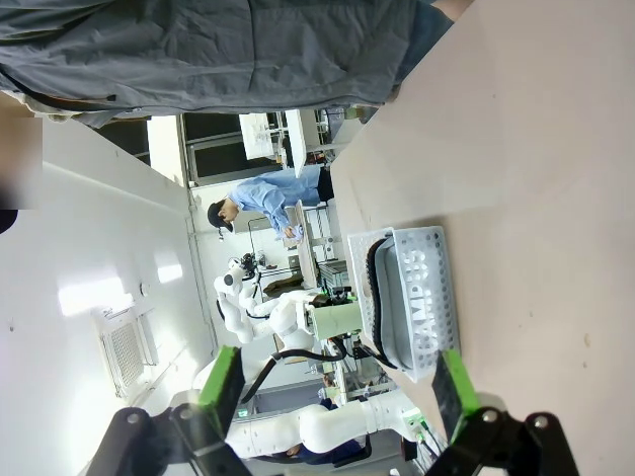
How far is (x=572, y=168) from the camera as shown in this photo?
0.222 metres

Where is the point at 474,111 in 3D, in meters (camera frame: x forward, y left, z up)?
(0.338, -0.161, 0.130)

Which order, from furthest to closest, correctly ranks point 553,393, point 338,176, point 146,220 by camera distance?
point 146,220
point 338,176
point 553,393

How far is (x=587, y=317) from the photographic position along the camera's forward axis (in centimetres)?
22.3

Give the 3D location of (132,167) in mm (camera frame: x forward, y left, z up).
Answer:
(3264, 1831, 701)

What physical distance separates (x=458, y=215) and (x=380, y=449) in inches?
81.77

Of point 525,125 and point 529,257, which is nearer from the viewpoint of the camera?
point 525,125

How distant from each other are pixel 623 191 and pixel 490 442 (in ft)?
0.653

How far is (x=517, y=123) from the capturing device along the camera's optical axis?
0.907 ft

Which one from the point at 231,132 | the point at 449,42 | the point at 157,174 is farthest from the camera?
the point at 231,132

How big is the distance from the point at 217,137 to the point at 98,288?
3.158 meters

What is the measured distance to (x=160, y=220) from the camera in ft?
12.855

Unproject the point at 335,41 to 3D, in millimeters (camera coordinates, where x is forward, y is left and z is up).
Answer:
(417, -23, 249)

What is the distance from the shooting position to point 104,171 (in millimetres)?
2702

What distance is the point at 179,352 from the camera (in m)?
3.672

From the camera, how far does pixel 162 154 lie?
4.387 metres

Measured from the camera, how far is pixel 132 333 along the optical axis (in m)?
2.718

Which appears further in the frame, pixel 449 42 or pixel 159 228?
pixel 159 228

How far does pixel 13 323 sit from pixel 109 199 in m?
1.576

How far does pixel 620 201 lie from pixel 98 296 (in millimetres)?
2871

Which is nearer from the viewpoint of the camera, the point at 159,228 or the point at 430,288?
the point at 430,288

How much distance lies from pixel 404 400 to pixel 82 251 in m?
2.347

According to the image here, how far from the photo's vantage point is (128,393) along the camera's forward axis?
2.389 m
